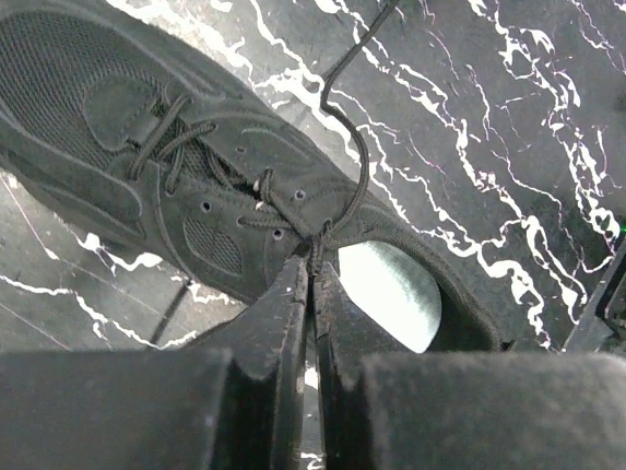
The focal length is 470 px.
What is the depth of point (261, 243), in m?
0.188
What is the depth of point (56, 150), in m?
0.179
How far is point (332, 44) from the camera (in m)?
0.295
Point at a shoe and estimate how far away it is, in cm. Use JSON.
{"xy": [127, 130], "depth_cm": 18.2}
